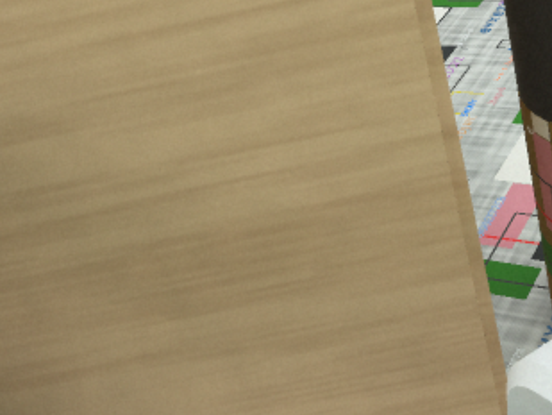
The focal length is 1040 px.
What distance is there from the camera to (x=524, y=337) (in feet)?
1.690

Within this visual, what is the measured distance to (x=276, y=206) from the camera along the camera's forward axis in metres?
0.316

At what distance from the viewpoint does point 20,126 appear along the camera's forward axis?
30.3 cm

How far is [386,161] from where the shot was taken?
30.5 centimetres

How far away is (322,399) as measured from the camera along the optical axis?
362 millimetres

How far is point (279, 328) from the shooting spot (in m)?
0.344

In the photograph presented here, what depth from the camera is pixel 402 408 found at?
1.194 feet

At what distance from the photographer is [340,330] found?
1.127 feet
